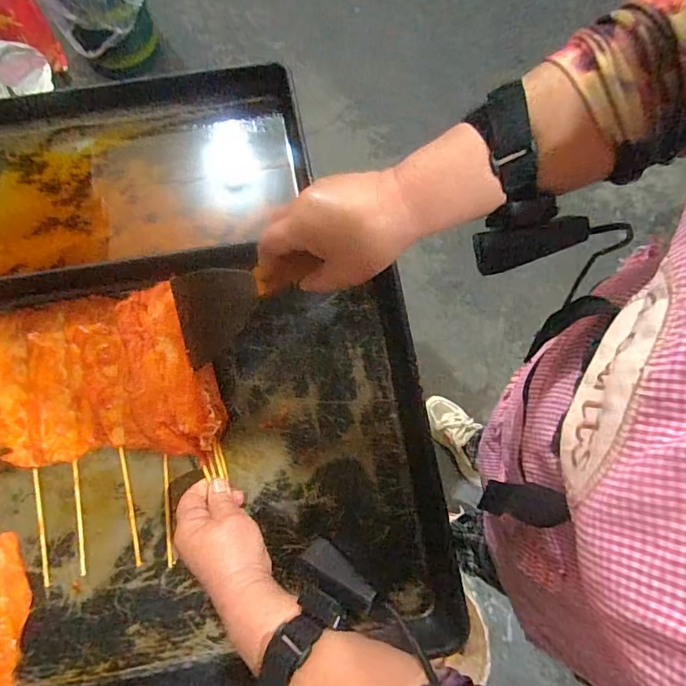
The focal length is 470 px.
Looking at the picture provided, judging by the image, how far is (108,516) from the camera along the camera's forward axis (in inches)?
18.03

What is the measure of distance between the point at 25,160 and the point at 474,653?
110.7 cm

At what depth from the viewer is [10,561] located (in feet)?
1.43

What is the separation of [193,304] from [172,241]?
0.540 ft

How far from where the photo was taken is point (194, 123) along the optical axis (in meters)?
0.65

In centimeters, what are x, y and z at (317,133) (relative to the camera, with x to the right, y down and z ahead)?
(-9.0, -69.9, 156.3)

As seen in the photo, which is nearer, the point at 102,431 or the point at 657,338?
the point at 657,338

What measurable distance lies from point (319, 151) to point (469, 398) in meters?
0.92

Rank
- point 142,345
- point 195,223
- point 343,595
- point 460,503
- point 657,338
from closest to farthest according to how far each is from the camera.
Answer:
1. point 657,338
2. point 343,595
3. point 142,345
4. point 195,223
5. point 460,503

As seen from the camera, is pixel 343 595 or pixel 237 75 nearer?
pixel 343 595

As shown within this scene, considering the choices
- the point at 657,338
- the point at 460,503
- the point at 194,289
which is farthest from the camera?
the point at 460,503

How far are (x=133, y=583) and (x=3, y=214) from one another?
49.1cm

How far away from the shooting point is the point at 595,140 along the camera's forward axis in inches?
11.63

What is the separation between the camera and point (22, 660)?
1.384 ft

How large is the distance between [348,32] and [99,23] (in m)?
0.88

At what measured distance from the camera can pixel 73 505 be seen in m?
0.46

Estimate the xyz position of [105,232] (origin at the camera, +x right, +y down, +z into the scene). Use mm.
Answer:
(-308, -142, 587)

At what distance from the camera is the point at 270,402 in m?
0.49

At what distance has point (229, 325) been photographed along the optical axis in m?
0.49

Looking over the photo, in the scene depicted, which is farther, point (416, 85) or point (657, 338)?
point (416, 85)

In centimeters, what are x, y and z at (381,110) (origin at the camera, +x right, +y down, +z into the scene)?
(12.8, -80.5, 163.7)

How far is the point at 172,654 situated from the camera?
1.420 ft

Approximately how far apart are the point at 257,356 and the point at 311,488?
14.6 centimetres
